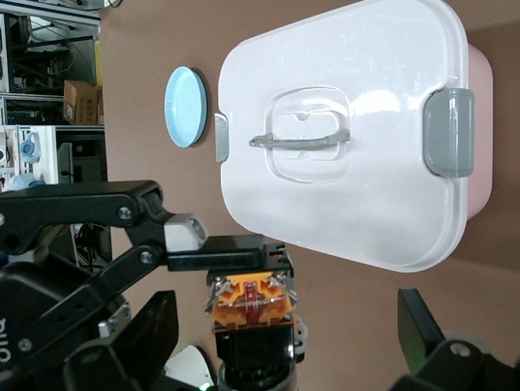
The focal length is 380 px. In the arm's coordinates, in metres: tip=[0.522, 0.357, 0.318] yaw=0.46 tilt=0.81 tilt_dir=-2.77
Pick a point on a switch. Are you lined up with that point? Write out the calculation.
Switch: pixel (252, 299)
Going straight down, the gripper lands at: (287, 296)
Offset right in the image ≈ -0.009 m
Offset up in the image ≈ -0.001 m
Image right, in the arm's axes = (cos(yaw), sin(yaw)) = (cos(0.46), sin(0.46)) = (0.896, 0.444)
Image up, in the arm's axes = (-sin(yaw), cos(yaw)) = (-0.444, 0.896)
Move = offset right · image right + offset up · image up = -0.009 · (0.896, 0.444) + (-0.001) · (-0.444, 0.896) = (-0.008, -0.005) m
Target = tip + move = (0.522, 0.357) + (-0.008, -0.005) = (0.514, 0.352) m
Length of the move = √((-0.008)² + (-0.005)²) = 0.009 m
Lined up (within 0.02 m)? 0.009 < 0.02, so yes
